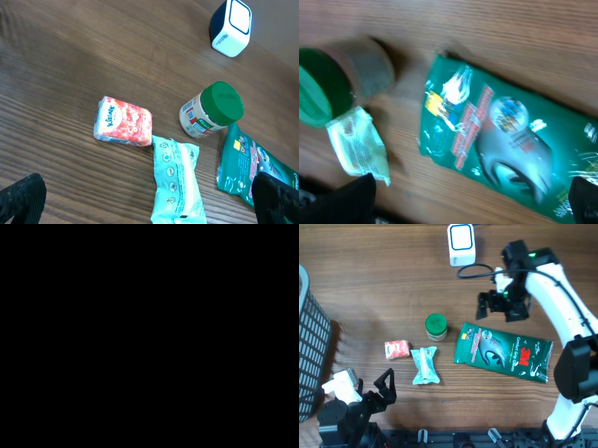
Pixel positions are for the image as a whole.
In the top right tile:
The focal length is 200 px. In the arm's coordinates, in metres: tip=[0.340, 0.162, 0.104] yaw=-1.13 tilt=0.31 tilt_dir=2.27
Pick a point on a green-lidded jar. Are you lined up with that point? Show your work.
Green-lidded jar: at (312, 77)
Spot straight below the gripper: (506, 99)
Error right in the picture ≈ -0.129 m
Error up in the picture ≈ 0.029 m
Picture right, in the arm's axes = (cos(yaw), sin(yaw)) = (cos(-1.13), sin(-1.13)) = (0.427, -0.904)
Picture up, in the arm's axes = (-sin(yaw), cos(yaw)) = (0.904, 0.427)
Move = error right × picture right + error up × picture up = -0.129 × (0.427, -0.904) + 0.029 × (0.904, 0.427) = (-0.029, 0.129) m
Target = tip + move = (0.340, 0.162) + (-0.029, 0.129) = (0.311, 0.291) m
Distance to move = √((-0.029)² + 0.129²) = 0.132 m
Lined up (within 0.02 m)? 0.132 ≥ 0.02, so no
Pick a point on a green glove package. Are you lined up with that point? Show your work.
Green glove package: at (524, 143)
Spot straight below the gripper: (506, 99)
Error right in the picture ≈ 0.021 m
Error up in the picture ≈ -0.040 m
Picture right, in the arm's axes = (cos(yaw), sin(yaw)) = (cos(-1.13), sin(-1.13)) = (0.427, -0.904)
Picture up, in the arm's axes = (-sin(yaw), cos(yaw)) = (0.904, 0.427)
Move = error right × picture right + error up × picture up = 0.021 × (0.427, -0.904) + (-0.040) × (0.904, 0.427) = (-0.027, -0.036) m
Target = tip + move = (0.340, 0.162) + (-0.027, -0.036) = (0.313, 0.126) m
Distance to move = √((-0.027)² + (-0.036)²) = 0.045 m
Lined up (within 0.02 m)? 0.045 ≥ 0.02, so no
